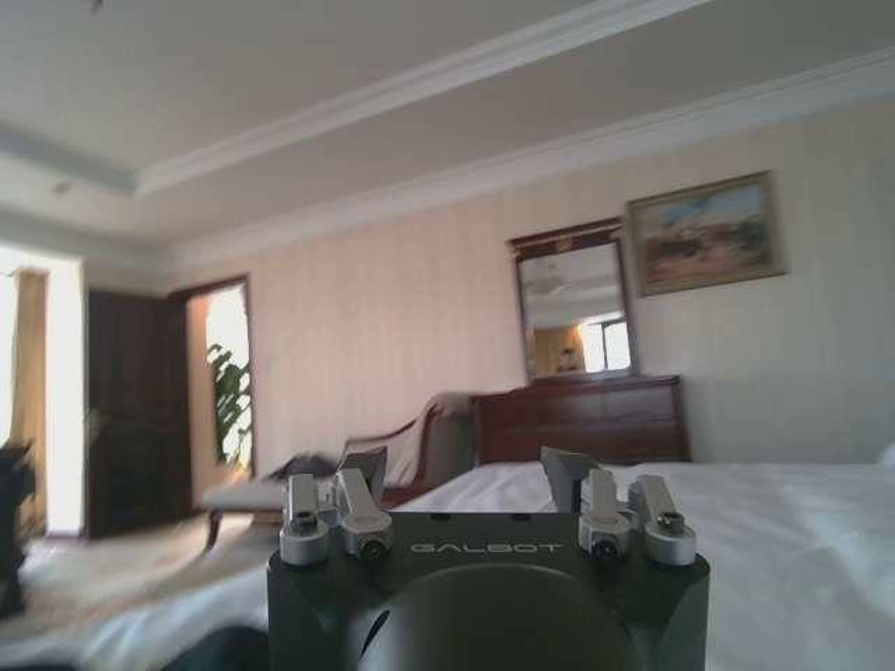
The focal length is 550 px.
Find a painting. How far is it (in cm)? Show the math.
Position in the image: (702, 232)
Edges: (693, 187), (710, 285)
Size in pixels = sqrt((710 - 693)**2 + (285 - 187)**2) = 99 px
Physical size ~ 60.8 cm
Depth = focal length * physical size / size in pixels = 550 * 60.8 / 99 = 337.8 cm
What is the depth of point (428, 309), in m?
3.979
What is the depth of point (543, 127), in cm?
342.1
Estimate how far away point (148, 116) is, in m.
3.105
